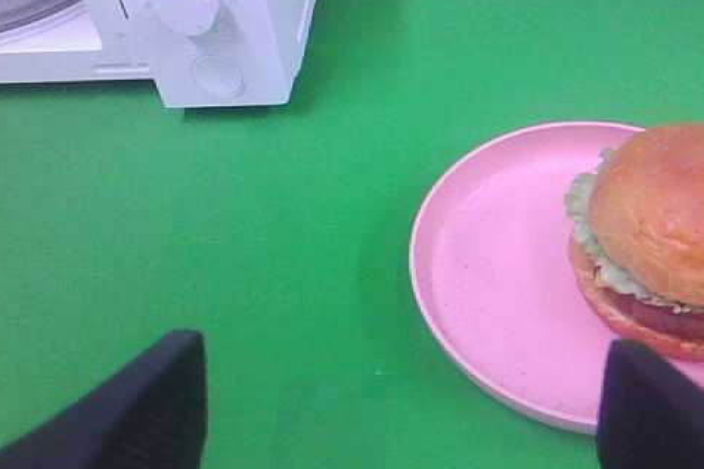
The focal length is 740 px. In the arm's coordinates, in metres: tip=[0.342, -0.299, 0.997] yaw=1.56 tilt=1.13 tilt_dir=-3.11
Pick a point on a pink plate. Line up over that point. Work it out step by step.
Pink plate: pixel (506, 266)
Where the gripper would land: below the picture
Offset right in the picture ≈ 0.047 m
Offset up in the picture ≈ 0.209 m
Picture right, in the arm's axes = (cos(yaw), sin(yaw)) = (cos(1.56), sin(1.56)) = (0.011, 1.000)
Picture up, in the arm's axes = (-sin(yaw), cos(yaw)) = (-1.000, 0.011)
Move = offset right * picture right + offset up * picture up = 0.047 * (0.011, 1.000) + 0.209 * (-1.000, 0.011) = (-0.208, 0.049) m
New position = tip + move = (0.342, -0.299) + (-0.208, 0.049) = (0.134, -0.250) m
Distance to move = sqrt((-0.208)^2 + 0.049^2) = 0.214 m
Lined up already (within 0.02 m)? 0.214 >= 0.02, so no
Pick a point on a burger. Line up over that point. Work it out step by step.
Burger: pixel (692, 236)
Where the gripper would land: below the picture
Offset right in the picture ≈ 0.121 m
Offset up in the picture ≈ 0.155 m
Picture right, in the arm's axes = (cos(yaw), sin(yaw)) = (cos(1.56), sin(1.56)) = (0.011, 1.000)
Picture up, in the arm's axes = (-sin(yaw), cos(yaw)) = (-1.000, 0.011)
Move = offset right * picture right + offset up * picture up = 0.121 * (0.011, 1.000) + 0.155 * (-1.000, 0.011) = (-0.154, 0.123) m
New position = tip + move = (0.342, -0.299) + (-0.154, 0.123) = (0.188, -0.176) m
Distance to move = sqrt((-0.154)^2 + 0.123^2) = 0.197 m
Lined up already (within 0.02 m)? 0.197 >= 0.02, so no
